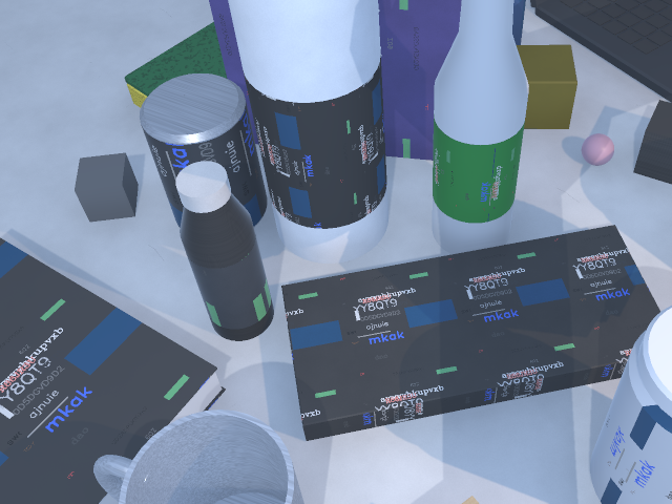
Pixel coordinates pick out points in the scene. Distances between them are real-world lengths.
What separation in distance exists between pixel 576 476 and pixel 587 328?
0.10 metres

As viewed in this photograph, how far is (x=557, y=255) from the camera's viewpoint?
0.55 meters

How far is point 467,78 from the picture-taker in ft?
1.54

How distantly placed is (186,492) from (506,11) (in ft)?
1.07

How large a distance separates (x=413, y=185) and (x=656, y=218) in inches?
7.54

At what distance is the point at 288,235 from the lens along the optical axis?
1.936 ft

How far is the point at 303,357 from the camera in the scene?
0.52 metres

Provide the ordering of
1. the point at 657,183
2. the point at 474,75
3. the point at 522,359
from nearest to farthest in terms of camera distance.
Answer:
the point at 474,75
the point at 522,359
the point at 657,183

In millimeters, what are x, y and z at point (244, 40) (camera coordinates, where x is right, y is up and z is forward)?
(-53, 123, 462)

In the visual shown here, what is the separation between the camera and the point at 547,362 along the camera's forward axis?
1.635ft

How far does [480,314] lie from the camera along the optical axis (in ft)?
1.73

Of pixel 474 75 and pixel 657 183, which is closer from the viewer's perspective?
pixel 474 75

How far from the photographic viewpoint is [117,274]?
1.984 ft

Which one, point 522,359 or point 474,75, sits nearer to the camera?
point 474,75

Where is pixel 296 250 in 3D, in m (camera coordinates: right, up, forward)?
(-0.030, 0.001, 0.596)

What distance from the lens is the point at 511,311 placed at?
1.725 ft

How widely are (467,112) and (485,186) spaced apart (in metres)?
0.06
